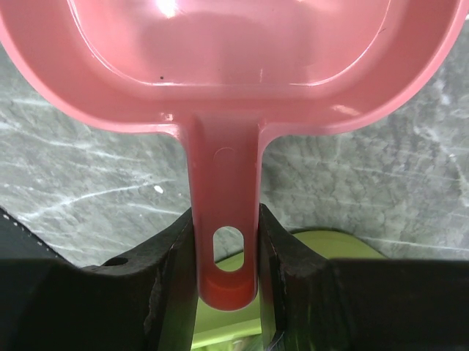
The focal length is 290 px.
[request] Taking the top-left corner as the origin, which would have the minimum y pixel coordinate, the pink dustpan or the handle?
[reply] the pink dustpan
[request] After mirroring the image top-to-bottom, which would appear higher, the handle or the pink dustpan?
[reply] the handle
